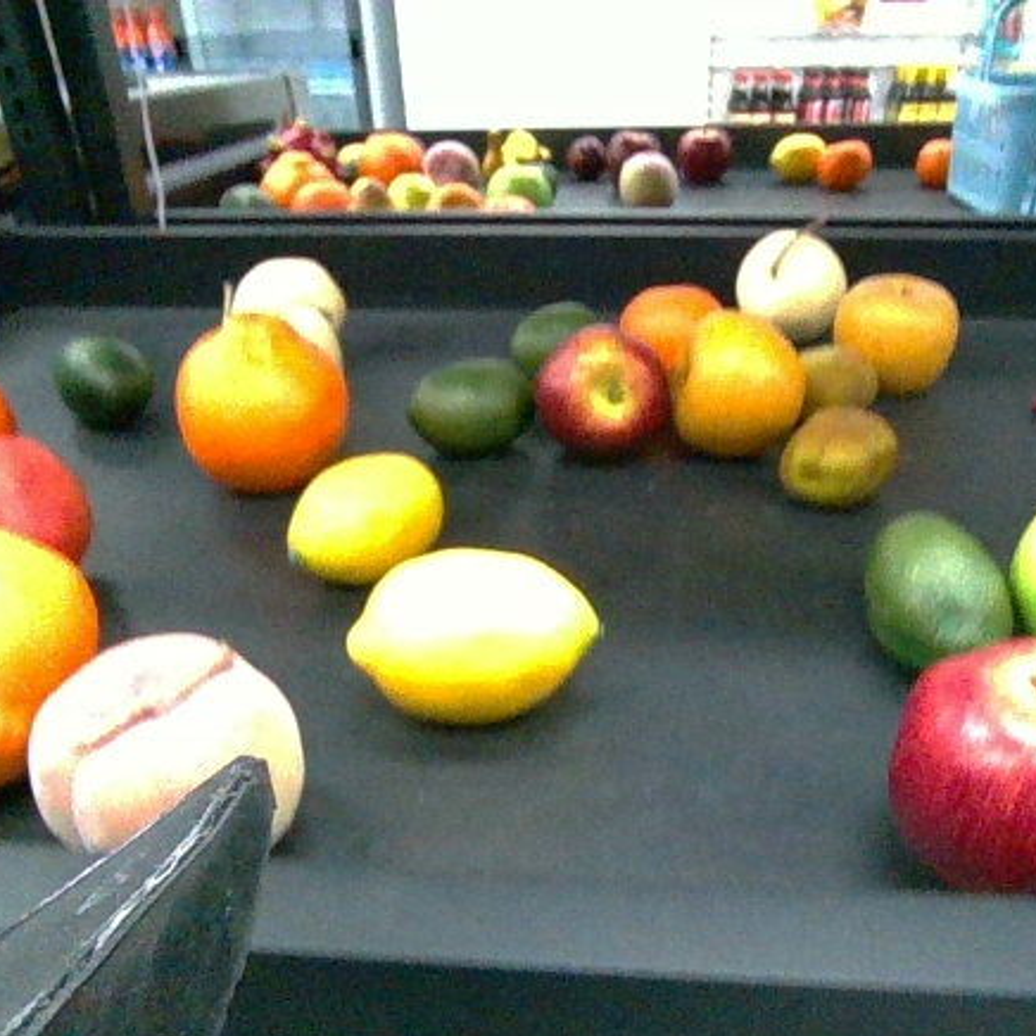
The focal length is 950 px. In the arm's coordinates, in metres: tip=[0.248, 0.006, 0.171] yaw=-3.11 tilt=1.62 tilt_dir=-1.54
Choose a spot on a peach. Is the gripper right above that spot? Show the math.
Peach: pixel (162, 740)
Where the gripper would land: below the image
Error right in the image ≈ -0.134 m
Error up in the image ≈ 0.140 m
Image right, in the arm's axes = (cos(yaw), sin(yaw)) = (cos(-3.11), sin(-3.11)) = (-1.000, -0.032)
Image up, in the arm's axes = (-sin(yaw), cos(yaw)) = (0.032, -1.000)
Move = error right · image right + error up · image up = -0.134 · (-1.000, -0.032) + 0.140 · (0.032, -1.000) = (0.138, -0.136) m
Target = tip + move = (0.248, 0.006) + (0.138, -0.136) = (0.386, -0.130) m
Length of the move = √(0.138² + (-0.136)²) = 0.194 m
Lined up (within 0.02 m)? 0.194 ≥ 0.02, so no
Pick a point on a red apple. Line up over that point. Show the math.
Red apple: pixel (1034, 761)
Where the gripper would land: below the image
Error right in the image ≈ 0.108 m
Error up in the image ≈ 0.123 m
Image right, in the arm's axes = (cos(yaw), sin(yaw)) = (cos(-3.11), sin(-3.11)) = (-1.000, -0.032)
Image up, in the arm's axes = (-sin(yaw), cos(yaw)) = (0.032, -1.000)
Move = error right · image right + error up · image up = 0.108 · (-1.000, -0.032) + 0.123 · (0.032, -1.000) = (-0.104, -0.126) m
Target = tip + move = (0.248, 0.006) + (-0.104, -0.126) = (0.144, -0.120) m
Length of the move = √((-0.104)² + (-0.126)²) = 0.163 m
Lined up already (within 0.02 m)? 0.163 ≥ 0.02, so no
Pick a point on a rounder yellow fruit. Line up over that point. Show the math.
Rounder yellow fruit: pixel (362, 514)
Where the gripper would land: below the image
Error right in the image ≈ -0.121 m
Error up in the image ≈ 0.341 m
Image right, in the arm's axes = (cos(yaw), sin(yaw)) = (cos(-3.11), sin(-3.11)) = (-1.000, -0.032)
Image up, in the arm's axes = (-sin(yaw), cos(yaw)) = (0.032, -1.000)
Move = error right · image right + error up · image up = -0.121 · (-1.000, -0.032) + 0.341 · (0.032, -1.000) = (0.132, -0.337) m
Target = tip + move = (0.248, 0.006) + (0.132, -0.337) = (0.380, -0.331) m
Length of the move = √(0.132² + (-0.337)²) = 0.362 m
Lined up already (within 0.02 m)? 0.362 ≥ 0.02, so no
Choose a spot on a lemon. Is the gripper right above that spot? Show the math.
Lemon: pixel (471, 633)
Where the gripper would land: below the image
Error right in the image ≈ -0.056 m
Error up in the image ≈ 0.227 m
Image right, in the arm's axes = (cos(yaw), sin(yaw)) = (cos(-3.11), sin(-3.11)) = (-1.000, -0.032)
Image up, in the arm's axes = (-sin(yaw), cos(yaw)) = (0.032, -1.000)
Move = error right · image right + error up · image up = -0.056 · (-1.000, -0.032) + 0.227 · (0.032, -1.000) = (0.063, -0.225) m
Target = tip + move = (0.248, 0.006) + (0.063, -0.225) = (0.311, -0.219) m
Length of the move = √(0.063² + (-0.225)²) = 0.234 m
Lined up (within 0.02 m)? 0.234 ≥ 0.02, so no
